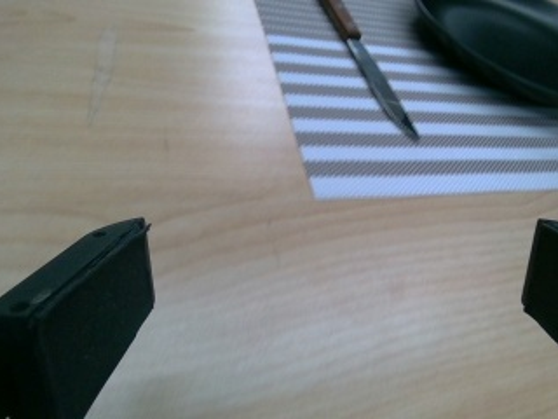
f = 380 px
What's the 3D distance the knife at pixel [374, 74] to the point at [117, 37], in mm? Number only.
170
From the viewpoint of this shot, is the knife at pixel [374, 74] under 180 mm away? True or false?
false
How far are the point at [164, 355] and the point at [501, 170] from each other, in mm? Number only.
218
